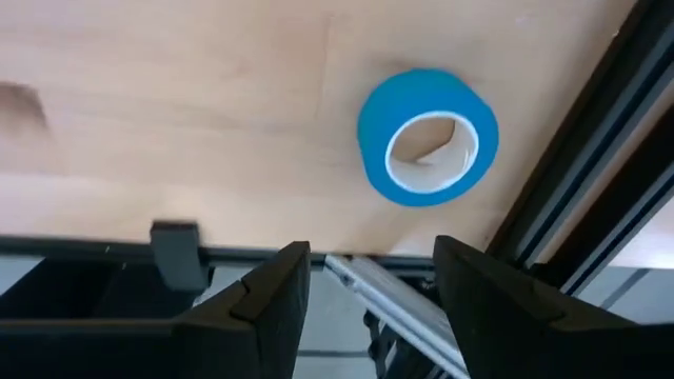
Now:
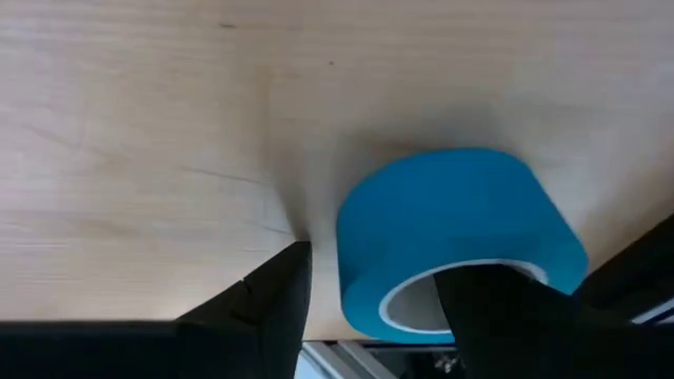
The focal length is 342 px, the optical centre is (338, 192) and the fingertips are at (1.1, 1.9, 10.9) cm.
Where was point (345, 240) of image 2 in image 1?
[362, 127]
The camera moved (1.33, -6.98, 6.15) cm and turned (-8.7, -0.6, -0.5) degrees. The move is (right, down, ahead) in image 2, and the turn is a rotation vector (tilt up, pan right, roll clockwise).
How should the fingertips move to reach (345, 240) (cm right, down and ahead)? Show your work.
Same point in image 1: (362, 127)
Lens distortion: small
Without the rotation = (362, 127) rotated by (8.7, 0.6, 0.5) degrees = (368, 71)
Disparity in y = 71 - 240 = -169 px
Pixels from centre = 71 - 192 = -121 px
Depth = (focal length * move down - pixels from centre * move ahead) / disparity = (342 * (-6.98) - (-121) * 6.15) / (-169) = (-2387.16 - (-744.15)) / (-169) = -1643.01 / (-169) = 9.7 cm
Right of the camera = (x - centre x) * depth / focal length = (345 - 338) * 9.7 / 342 = 0.2 cm
Down from the camera = (y - centre y) * depth / focal length = (240 - 192) * 9.7 / 342 = 1.4 cm
Offset = (right, down, depth) - fingertips = (0.2, 1.4, 9.7) - (1.1, 1.9, 10.9) = (-0.9, -0.5, -1.2) cm
Would the fingertips close on that exact spot? yes
